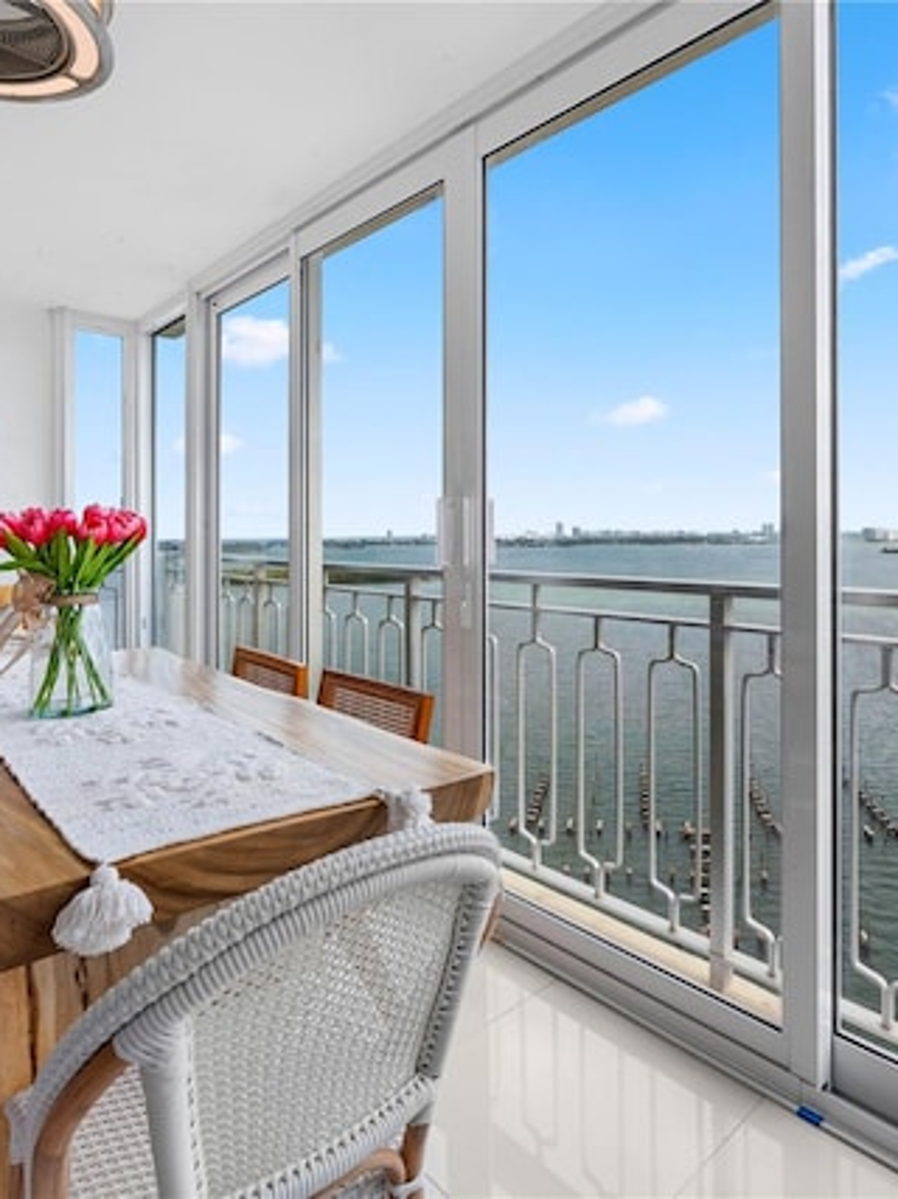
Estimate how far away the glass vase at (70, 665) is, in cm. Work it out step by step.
Edge pixels: (70, 596), (70, 718)
True size ≈ 24.9 cm
Size in the image = 718 - 596 = 122 px
Focal length ≈ 790 px
Depth = focal length × true size / size in the image = 790 × 24.9 / 122 = 161.2 cm
